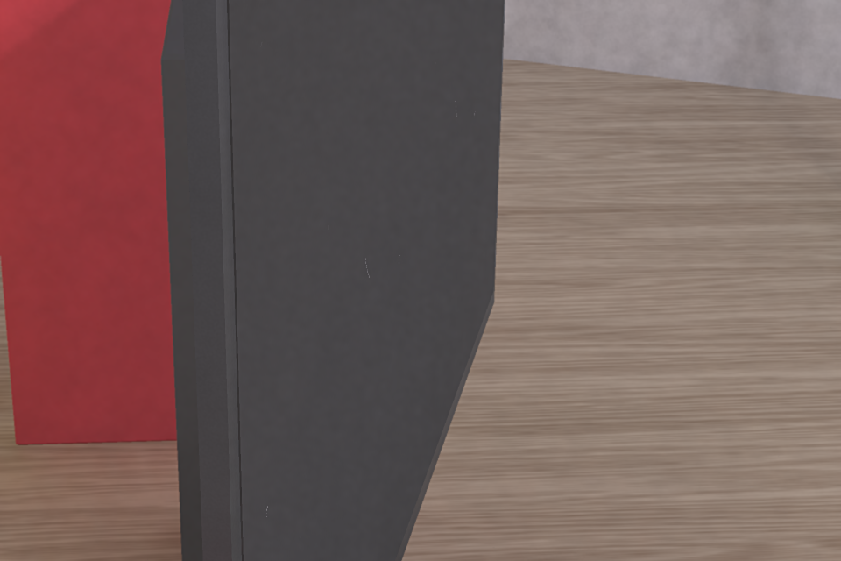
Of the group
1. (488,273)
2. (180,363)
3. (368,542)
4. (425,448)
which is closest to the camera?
(368,542)

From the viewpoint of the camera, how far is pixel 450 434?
245.5cm

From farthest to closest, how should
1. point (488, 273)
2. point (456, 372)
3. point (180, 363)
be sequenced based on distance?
point (180, 363)
point (488, 273)
point (456, 372)

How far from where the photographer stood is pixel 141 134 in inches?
88.36

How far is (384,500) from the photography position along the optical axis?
678 mm

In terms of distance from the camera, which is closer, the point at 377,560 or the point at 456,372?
the point at 377,560

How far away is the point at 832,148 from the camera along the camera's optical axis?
373.8 cm

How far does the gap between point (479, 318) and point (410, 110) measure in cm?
28.9

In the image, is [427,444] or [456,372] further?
[456,372]

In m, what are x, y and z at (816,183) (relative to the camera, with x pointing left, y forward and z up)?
(-0.816, 3.516, 0.199)

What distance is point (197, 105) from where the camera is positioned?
0.405m

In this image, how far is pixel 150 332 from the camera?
7.718 ft

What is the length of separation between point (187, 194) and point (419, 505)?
0.846 m

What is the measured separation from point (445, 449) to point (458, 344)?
156.8 cm

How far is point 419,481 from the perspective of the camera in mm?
766

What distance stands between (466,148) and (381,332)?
209 mm

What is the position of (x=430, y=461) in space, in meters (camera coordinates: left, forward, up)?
(-0.005, 0.796, -0.084)

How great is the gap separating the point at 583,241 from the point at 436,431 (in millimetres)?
2399

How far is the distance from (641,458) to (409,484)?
66.74 inches

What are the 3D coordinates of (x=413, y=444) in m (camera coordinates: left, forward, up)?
(0.003, 0.742, -0.071)

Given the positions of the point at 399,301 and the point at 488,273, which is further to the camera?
the point at 488,273

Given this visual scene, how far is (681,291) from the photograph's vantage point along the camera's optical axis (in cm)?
296.7

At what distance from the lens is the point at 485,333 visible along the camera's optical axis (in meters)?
2.787
